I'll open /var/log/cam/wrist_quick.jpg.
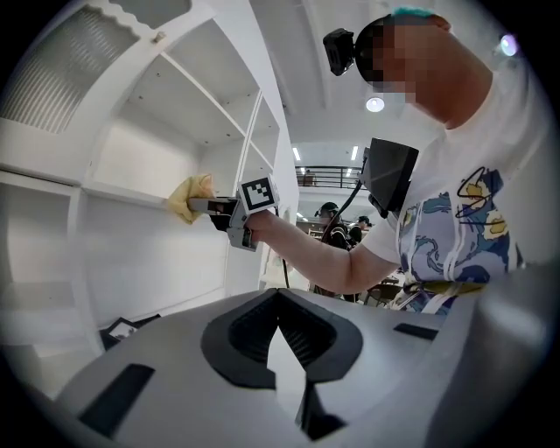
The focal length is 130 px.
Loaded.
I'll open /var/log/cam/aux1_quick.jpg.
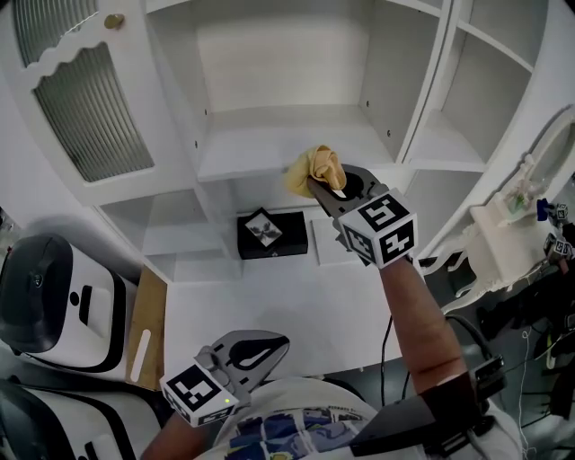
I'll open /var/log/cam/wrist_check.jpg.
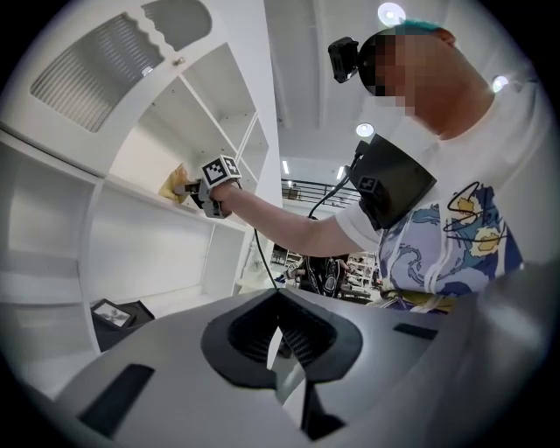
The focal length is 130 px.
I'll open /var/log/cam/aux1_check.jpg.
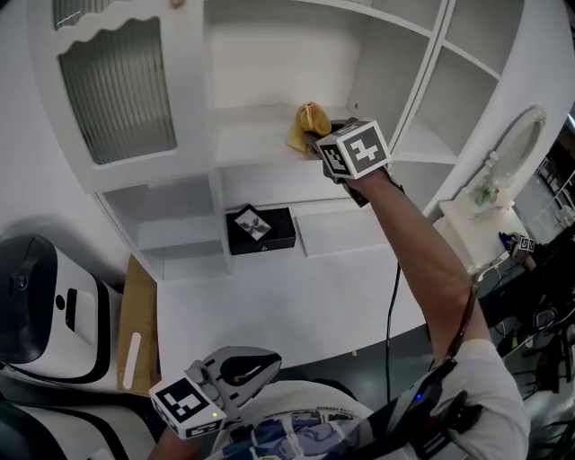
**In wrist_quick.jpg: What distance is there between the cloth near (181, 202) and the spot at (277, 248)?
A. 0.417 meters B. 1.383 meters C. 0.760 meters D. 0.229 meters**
D

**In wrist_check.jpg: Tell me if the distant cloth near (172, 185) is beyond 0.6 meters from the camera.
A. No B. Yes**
A

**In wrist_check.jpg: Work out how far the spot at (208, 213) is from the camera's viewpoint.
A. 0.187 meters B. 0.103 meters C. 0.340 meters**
C

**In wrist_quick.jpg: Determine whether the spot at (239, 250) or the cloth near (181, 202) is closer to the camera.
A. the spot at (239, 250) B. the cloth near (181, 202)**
B

